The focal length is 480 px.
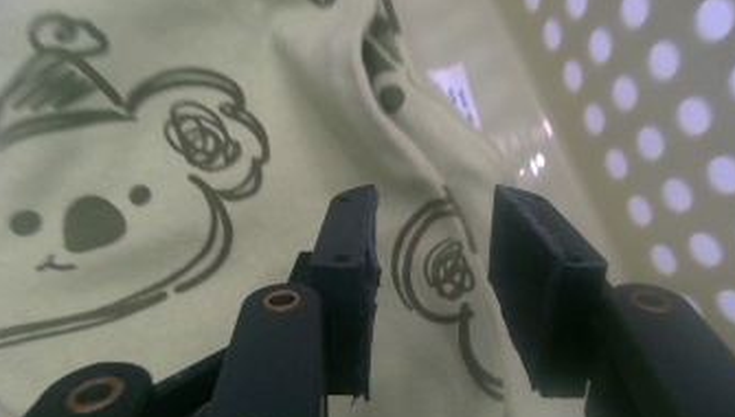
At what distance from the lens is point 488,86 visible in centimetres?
16.5

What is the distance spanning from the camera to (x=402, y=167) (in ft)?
0.34

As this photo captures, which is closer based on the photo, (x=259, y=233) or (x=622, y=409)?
(x=622, y=409)

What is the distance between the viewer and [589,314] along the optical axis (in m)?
0.07

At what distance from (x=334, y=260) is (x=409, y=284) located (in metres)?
0.03

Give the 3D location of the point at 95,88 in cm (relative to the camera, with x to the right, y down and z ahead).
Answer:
(-5.7, -2.5, 10.2)

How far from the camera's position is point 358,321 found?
0.253 feet

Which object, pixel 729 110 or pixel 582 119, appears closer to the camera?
pixel 729 110

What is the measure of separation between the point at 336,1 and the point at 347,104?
3.9 cm

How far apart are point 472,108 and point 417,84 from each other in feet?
0.14

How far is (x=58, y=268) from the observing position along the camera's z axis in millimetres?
98

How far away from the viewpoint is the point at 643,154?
12.6cm

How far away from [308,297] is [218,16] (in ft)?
0.26

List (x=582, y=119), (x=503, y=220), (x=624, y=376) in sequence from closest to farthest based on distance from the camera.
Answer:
1. (x=624, y=376)
2. (x=503, y=220)
3. (x=582, y=119)

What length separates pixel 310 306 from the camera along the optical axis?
7.1cm

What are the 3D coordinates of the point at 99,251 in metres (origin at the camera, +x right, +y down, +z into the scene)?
(-0.055, 0.009, 0.101)

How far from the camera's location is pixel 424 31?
170 millimetres
